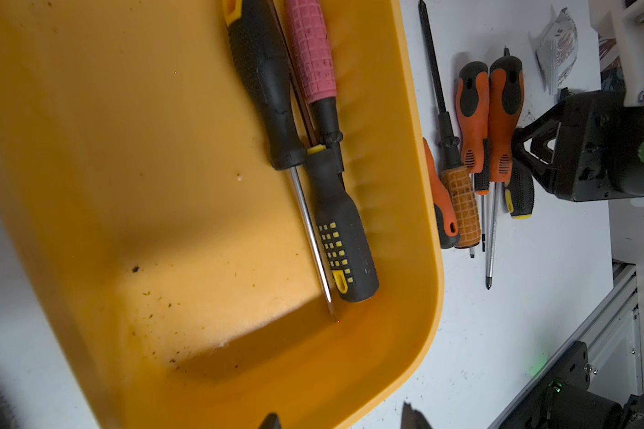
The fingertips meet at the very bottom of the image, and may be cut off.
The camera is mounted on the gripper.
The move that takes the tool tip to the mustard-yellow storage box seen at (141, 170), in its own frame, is 9.7 centimetres left, 5.3 centimetres up and 8.8 centimetres forward.
